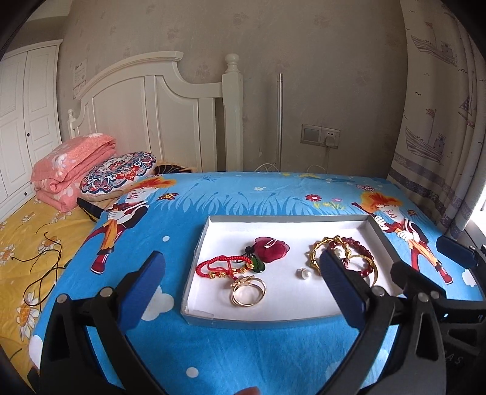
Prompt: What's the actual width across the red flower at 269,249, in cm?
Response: Roughly 4.5 cm.

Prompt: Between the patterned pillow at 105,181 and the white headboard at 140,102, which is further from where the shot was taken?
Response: That would be the white headboard.

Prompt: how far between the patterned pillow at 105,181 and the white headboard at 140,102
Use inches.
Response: About 20.4 in.

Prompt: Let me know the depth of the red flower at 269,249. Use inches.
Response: The red flower at 269,249 sits about 9.7 in away.

